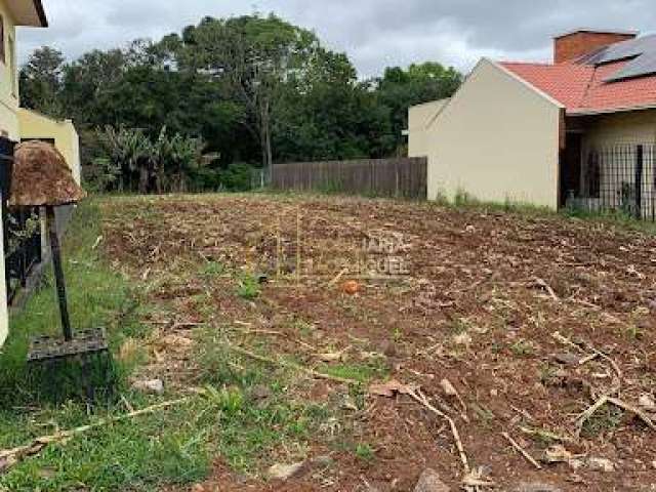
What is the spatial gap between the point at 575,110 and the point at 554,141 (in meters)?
1.03

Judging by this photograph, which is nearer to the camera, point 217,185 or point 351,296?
point 351,296

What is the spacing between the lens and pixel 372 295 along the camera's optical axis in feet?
26.0

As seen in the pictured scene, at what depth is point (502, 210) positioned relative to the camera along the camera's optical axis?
60.0 feet

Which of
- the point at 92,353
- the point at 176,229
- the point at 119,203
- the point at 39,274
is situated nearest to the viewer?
the point at 92,353

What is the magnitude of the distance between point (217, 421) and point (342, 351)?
5.29 ft

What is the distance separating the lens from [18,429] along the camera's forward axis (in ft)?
14.5

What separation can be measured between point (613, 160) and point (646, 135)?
1.10 meters

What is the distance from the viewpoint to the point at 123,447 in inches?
163

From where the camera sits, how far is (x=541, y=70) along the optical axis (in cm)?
2227

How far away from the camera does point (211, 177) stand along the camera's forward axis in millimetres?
36219

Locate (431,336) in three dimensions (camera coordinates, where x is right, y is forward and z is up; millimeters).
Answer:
(824, 6402, -726)

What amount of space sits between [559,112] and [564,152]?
1.58 m

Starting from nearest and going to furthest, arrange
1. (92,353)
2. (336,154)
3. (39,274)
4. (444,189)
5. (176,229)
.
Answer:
(92,353) < (39,274) < (176,229) < (444,189) < (336,154)

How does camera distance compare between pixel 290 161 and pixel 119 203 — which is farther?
pixel 290 161

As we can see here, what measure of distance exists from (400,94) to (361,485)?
44434mm

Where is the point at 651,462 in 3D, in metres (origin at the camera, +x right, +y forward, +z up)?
(1.78, 4.40, -1.19)

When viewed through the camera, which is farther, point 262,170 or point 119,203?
point 262,170

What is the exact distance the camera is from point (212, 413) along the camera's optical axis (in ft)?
15.3

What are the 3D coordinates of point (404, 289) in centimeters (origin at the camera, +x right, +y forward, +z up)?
(78, 819, -45)

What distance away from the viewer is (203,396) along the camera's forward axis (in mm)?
4887

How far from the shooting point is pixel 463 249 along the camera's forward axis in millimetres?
11016

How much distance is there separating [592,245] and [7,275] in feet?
27.5
